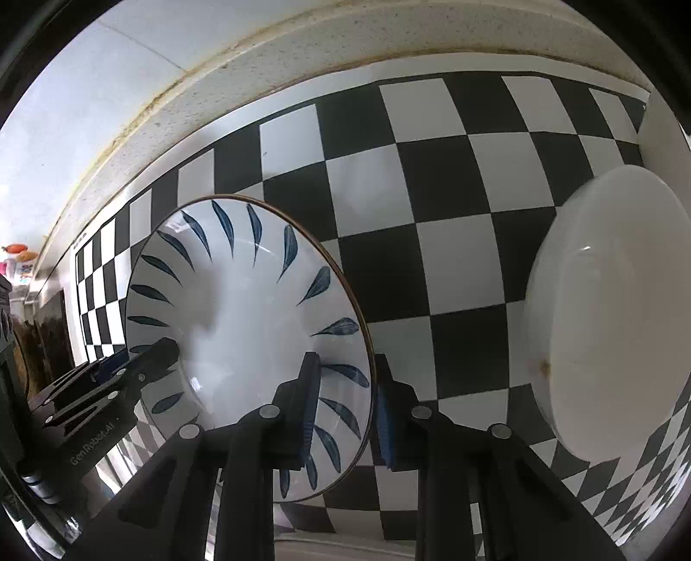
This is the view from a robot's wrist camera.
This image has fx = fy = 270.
Which one is more in the foreground, the spot at (370, 67) or the spot at (213, 414)? Answer: the spot at (370, 67)
The spot at (412, 293) — depth? Answer: 130 mm
Distance, the spot at (355, 376) to the spot at (343, 177)? Answer: 100 mm
I want to know how far the spot at (355, 376) is from the camera. Answer: 113 mm
please estimate depth for the spot at (126, 301) Answer: 130 mm
How far back from the lens is the spot at (151, 376)? Answer: 126 mm
Distance of the spot at (343, 177) from the lens? Answer: 132 mm
